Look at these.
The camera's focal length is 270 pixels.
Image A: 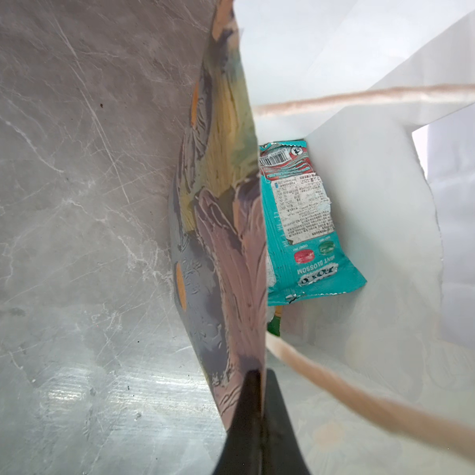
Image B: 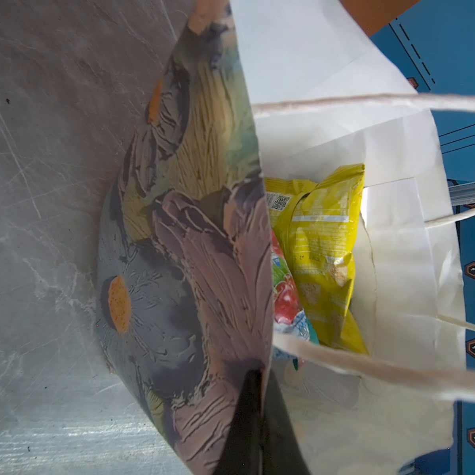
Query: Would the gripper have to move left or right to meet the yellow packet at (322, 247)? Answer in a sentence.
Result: Aligning the TCP with the yellow packet at (322, 247) requires a shift to the right.
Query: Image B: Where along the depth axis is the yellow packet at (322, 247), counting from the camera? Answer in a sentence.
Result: The distance between the lens and the yellow packet at (322, 247) is 19.7 cm.
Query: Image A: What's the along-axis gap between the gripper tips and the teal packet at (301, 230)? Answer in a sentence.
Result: Ignoring sideways offset, the teal packet at (301, 230) is ahead of the fingertips along the tool axis by 17.1 cm.
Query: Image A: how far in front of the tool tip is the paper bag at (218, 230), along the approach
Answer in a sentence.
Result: The gripper's remaining advance to be level with the paper bag at (218, 230) is 3.4 cm.
